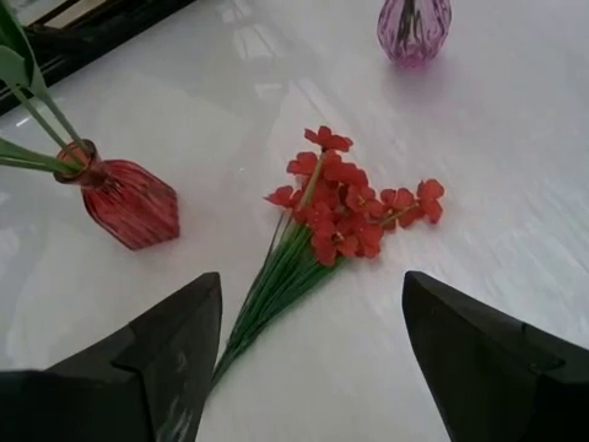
Operator: I need to center on the red ribbed vase near (x=129, y=201). Shift left or right?
Robot: left
Operator: How far away does the red ribbed vase near (x=129, y=201) sit from the point where this was shot? I need it in m. Leave out the unit.
Robot: 0.330
